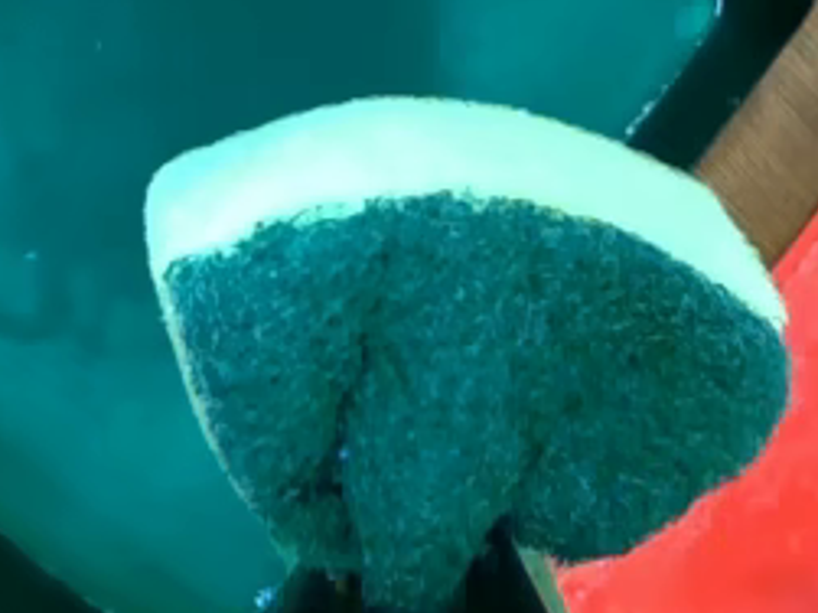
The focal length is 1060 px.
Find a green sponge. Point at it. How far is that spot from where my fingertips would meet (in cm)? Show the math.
Where the fingertips would meet: pixel (404, 579), depth ≈ 9.5 cm
Green sponge: pixel (464, 317), depth ≈ 7.6 cm
Forward = object depth - fingertip depth = 7.6 - 9.5 = -1.9 cm
Right of the fingertips ≈ 0.4 cm
Down from the fingertips ≈ -2.6 cm
Straight-line distance = √(forward² + right² + down²) = √((-1.9)² + 0.4² + (-2.6)²) = 3.2 cm
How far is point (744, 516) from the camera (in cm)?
31.9
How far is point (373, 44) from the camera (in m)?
0.294
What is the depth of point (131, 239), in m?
0.269
